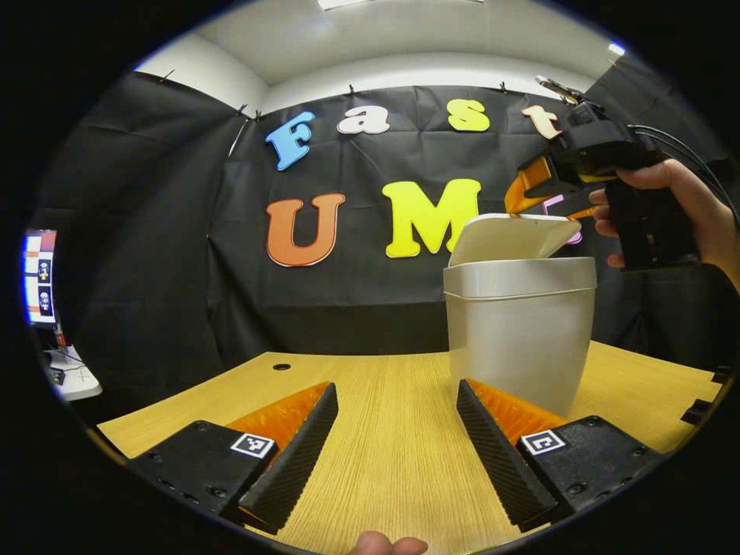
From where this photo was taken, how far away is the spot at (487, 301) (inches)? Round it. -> Looks like 9in.
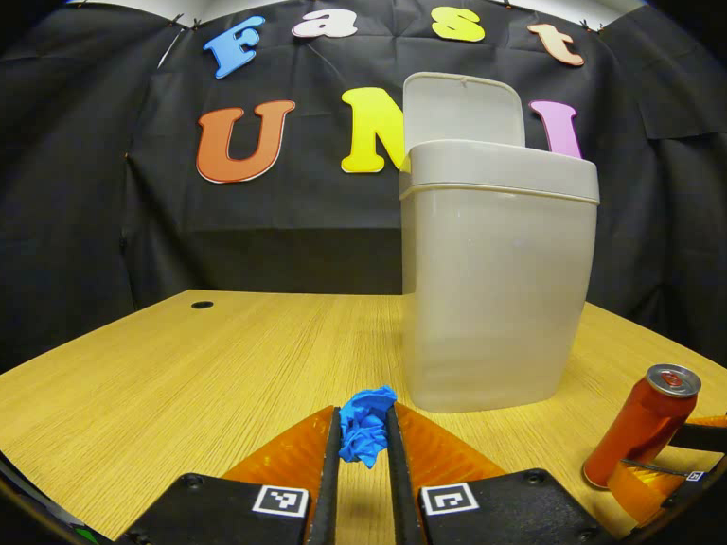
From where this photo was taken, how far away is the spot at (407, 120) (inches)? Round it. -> Looks like 14in.
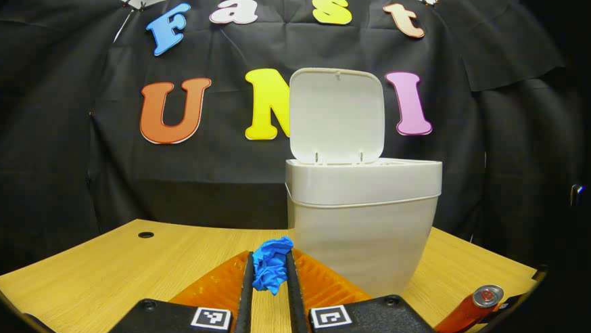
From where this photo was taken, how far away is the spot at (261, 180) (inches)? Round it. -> Looks like 27in.
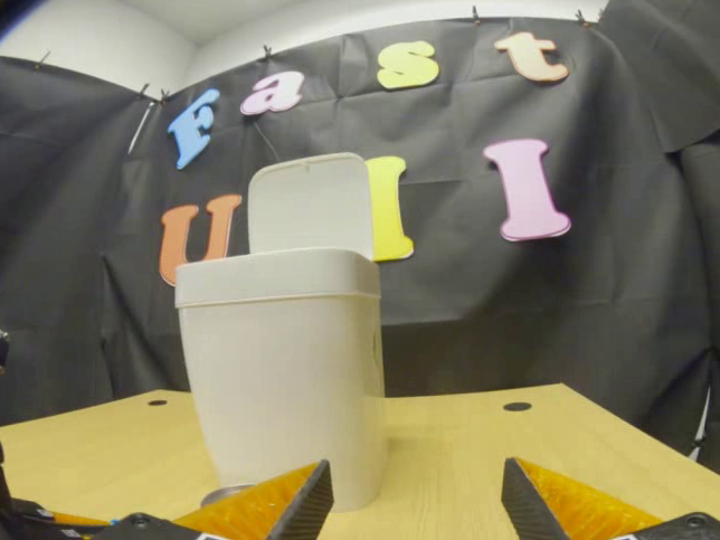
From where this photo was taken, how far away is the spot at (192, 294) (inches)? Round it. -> Looks like 13in.
